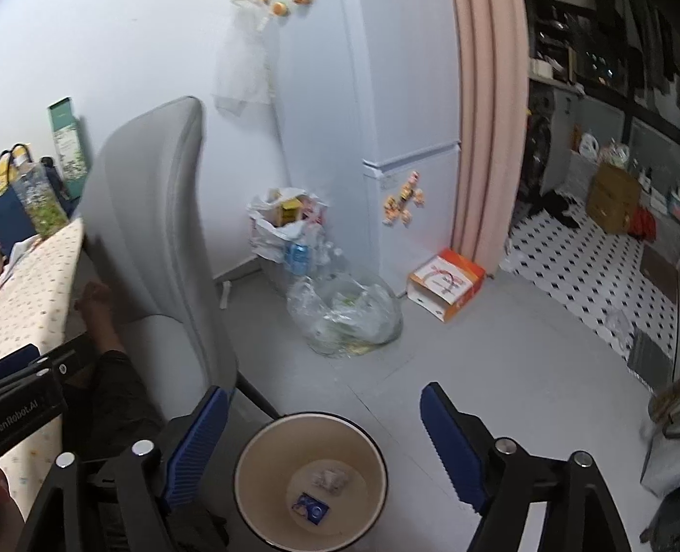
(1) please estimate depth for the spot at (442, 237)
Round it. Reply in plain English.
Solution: The distance from the camera to the spot at (442, 237) is 119 cm.
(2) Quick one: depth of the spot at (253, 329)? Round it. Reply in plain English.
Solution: From where the picture was taken, the spot at (253, 329) is about 114 cm away.
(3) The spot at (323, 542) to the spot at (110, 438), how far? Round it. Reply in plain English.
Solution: The actual distance between the spot at (323, 542) and the spot at (110, 438) is close to 42 cm.
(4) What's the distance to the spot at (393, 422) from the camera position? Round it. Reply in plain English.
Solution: The z-distance from the camera to the spot at (393, 422) is 81 cm.
